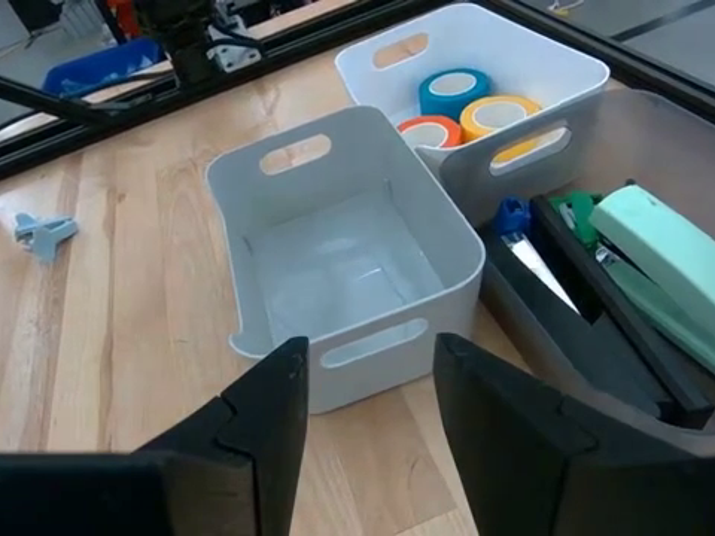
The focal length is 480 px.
From where this photo was taken, how far away is the point at (464, 402)? Use cm.
Answer: around 8.9 cm
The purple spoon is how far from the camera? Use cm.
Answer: not visible
Point to a mint-green stapler, then give the depth in cm.
Answer: (687, 283), 25.0 cm
Say how far the point at (426, 471) is from the point at (352, 316). Use cm.
Answer: around 11.4 cm
